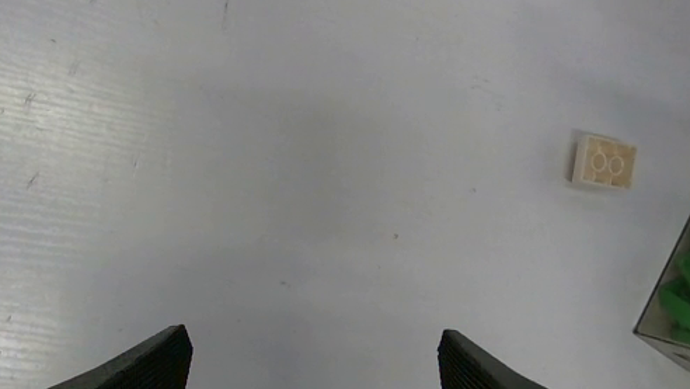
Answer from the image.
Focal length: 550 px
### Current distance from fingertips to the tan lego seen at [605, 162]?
Around 0.308 m, I'd say.

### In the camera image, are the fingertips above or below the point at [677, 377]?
The fingertips appear above the point at [677, 377] in the camera image.

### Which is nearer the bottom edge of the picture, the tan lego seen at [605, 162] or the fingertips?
The fingertips are nearer the bottom of the picture than the tan lego seen at [605, 162].

